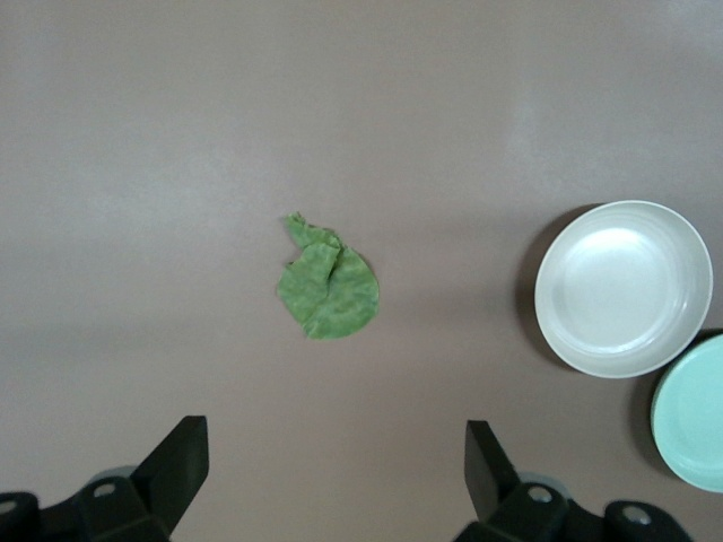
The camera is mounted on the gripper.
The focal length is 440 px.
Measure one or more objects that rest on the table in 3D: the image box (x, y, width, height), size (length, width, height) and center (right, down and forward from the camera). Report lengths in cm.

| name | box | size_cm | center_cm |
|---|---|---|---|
| green cloth | [277, 212, 101, 127] | [14.2, 9.9, 1.6] | [-4.6, 0.9, 48.1] |
| white plate | [535, 201, 178, 177] | [19.4, 18.7, 2.4] | [29.1, 2.1, 48.7] |

